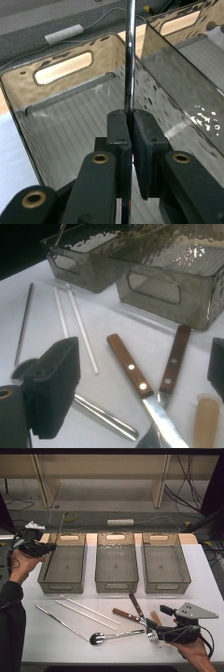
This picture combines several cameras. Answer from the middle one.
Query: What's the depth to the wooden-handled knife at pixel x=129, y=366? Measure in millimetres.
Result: 219
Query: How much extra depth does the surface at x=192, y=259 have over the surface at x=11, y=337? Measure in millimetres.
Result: 68
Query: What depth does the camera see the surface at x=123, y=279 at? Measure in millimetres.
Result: 293
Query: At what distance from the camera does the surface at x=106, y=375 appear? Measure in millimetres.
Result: 231
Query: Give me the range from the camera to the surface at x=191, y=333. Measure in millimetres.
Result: 250
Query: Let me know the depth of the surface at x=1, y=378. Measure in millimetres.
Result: 264
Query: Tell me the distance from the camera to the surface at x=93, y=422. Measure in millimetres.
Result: 194
